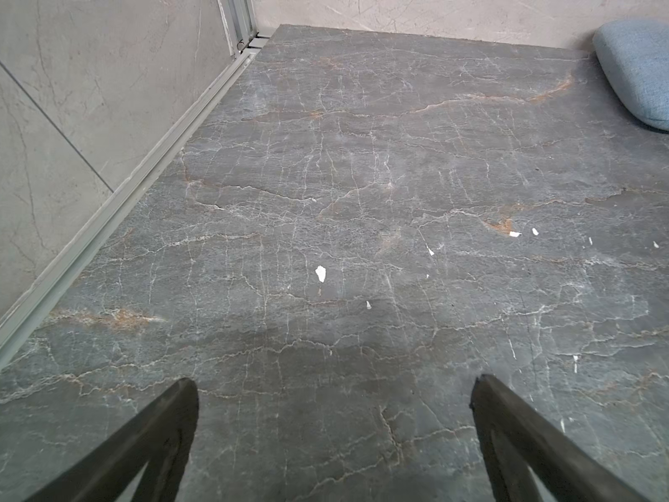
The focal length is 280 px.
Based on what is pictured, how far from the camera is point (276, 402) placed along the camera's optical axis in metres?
0.139

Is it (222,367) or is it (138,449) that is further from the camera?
(222,367)

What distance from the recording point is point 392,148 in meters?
0.231

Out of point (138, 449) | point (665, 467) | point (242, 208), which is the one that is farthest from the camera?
point (242, 208)

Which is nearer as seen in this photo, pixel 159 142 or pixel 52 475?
pixel 52 475

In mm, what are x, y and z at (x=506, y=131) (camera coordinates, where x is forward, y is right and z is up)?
(238, 149, 97)

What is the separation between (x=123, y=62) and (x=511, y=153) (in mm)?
359

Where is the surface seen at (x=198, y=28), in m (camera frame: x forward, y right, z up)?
(0.336, -0.168, 0.256)

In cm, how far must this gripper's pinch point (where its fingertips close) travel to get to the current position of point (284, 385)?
5.5

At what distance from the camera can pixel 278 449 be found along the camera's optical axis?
5.11 inches

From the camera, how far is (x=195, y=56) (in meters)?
0.340

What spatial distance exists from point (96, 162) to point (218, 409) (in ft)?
0.815

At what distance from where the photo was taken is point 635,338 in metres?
0.149

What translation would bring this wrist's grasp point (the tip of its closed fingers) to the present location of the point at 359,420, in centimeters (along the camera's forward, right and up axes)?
(3.8, 1.2, -2.7)

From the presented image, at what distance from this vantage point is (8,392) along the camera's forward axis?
0.475 ft

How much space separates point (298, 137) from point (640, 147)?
28.1 cm

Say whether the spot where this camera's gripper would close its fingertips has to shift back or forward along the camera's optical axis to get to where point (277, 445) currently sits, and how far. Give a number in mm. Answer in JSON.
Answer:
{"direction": "forward", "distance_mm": 34}

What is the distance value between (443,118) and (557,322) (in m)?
0.178

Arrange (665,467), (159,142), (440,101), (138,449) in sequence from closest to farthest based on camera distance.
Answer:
(138,449) → (665,467) → (440,101) → (159,142)

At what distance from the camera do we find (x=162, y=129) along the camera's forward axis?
0.317 metres

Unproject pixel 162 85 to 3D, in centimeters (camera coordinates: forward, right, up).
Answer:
(30.5, -19.0, 17.2)

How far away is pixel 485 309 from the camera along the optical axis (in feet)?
0.523

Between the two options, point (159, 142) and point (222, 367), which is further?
point (159, 142)

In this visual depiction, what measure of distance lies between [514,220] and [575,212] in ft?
0.146

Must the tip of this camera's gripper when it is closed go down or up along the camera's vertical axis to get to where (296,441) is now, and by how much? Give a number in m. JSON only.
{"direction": "down", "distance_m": 0.033}

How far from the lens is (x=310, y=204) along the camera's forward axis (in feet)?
0.664

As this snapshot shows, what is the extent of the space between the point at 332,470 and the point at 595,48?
0.429 m
